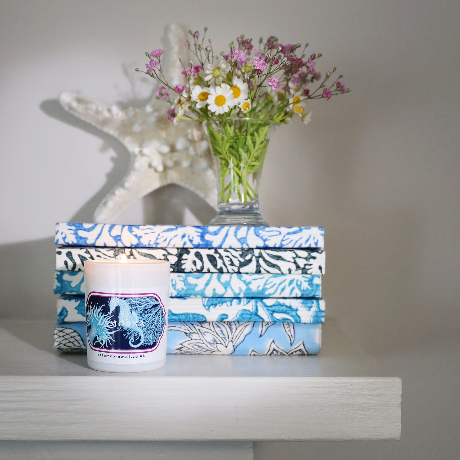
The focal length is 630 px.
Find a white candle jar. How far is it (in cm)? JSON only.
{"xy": [126, 314], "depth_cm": 44.9}
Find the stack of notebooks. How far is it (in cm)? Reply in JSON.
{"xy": [207, 283], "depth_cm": 48.9}
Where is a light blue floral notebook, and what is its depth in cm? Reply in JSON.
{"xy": [187, 235], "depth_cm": 48.9}
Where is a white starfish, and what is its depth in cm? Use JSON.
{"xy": [151, 142], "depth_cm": 62.4}
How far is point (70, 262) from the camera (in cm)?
48.6
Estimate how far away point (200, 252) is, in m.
0.490
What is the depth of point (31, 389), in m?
0.437
